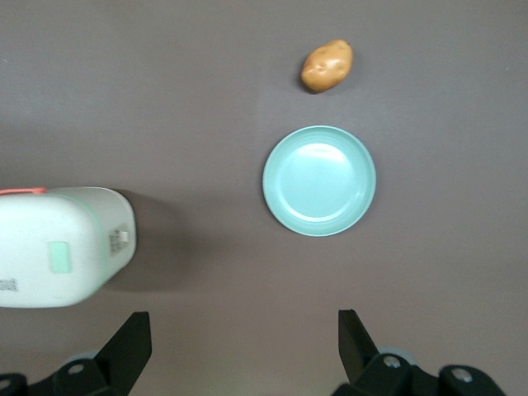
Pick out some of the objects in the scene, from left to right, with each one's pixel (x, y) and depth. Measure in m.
- white toaster: [58, 247]; 0.425 m
- turquoise plate: [319, 181]; 0.583 m
- brown potato: [325, 68]; 0.512 m

